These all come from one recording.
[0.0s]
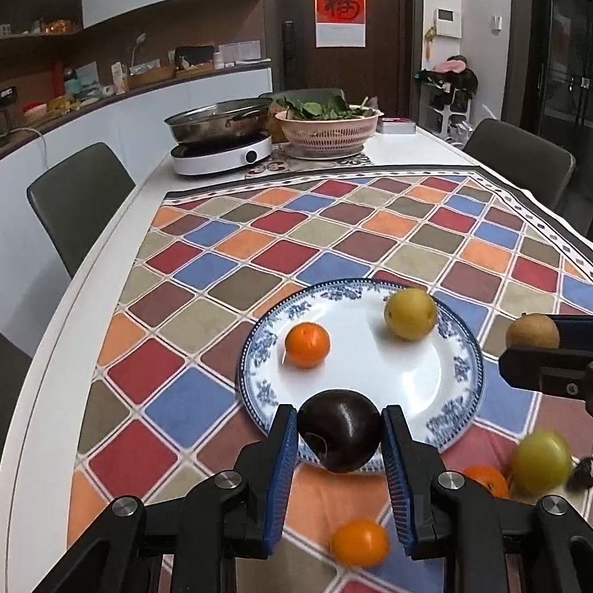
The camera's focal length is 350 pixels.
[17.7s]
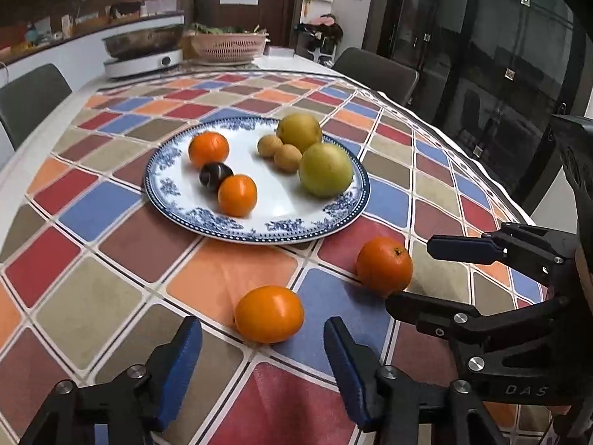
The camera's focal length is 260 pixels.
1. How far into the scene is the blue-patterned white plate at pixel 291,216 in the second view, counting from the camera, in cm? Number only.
20.6
